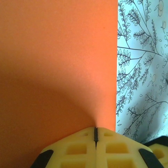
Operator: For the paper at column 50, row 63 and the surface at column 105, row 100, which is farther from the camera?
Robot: surface at column 105, row 100
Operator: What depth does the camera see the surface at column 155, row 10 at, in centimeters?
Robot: 11.6
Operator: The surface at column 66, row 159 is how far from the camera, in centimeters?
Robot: 5.9
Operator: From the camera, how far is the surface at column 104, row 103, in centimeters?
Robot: 9.5
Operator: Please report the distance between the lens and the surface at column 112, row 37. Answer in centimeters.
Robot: 8.6
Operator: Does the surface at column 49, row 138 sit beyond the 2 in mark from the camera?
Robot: Yes.
